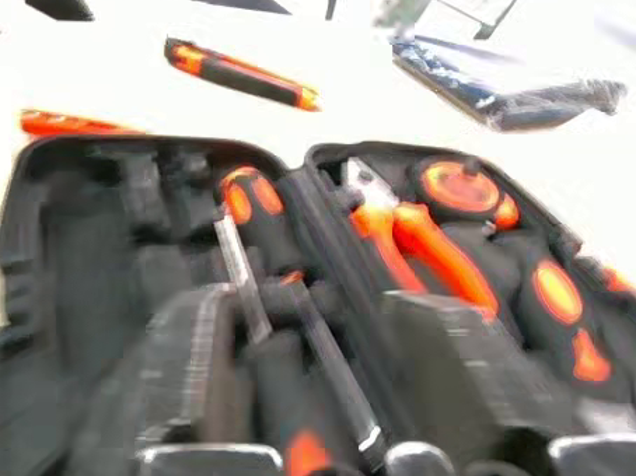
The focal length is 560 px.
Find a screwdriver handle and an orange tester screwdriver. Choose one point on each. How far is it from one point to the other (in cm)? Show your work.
Screwdriver handle: at (254, 203), depth ≈ 27.7 cm
Orange tester screwdriver: at (191, 59), depth ≈ 43.6 cm
Gap across the image ≈ 15.0 cm
Depth gap = 43.6 - 27.7 = 15.9 cm
Straight-line distance = √(gap across the image² + depth gap²) = √(15.0² + 15.9²) = 21.9 cm
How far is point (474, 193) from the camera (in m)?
0.325
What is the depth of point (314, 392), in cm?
20.0
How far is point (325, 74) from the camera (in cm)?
51.7
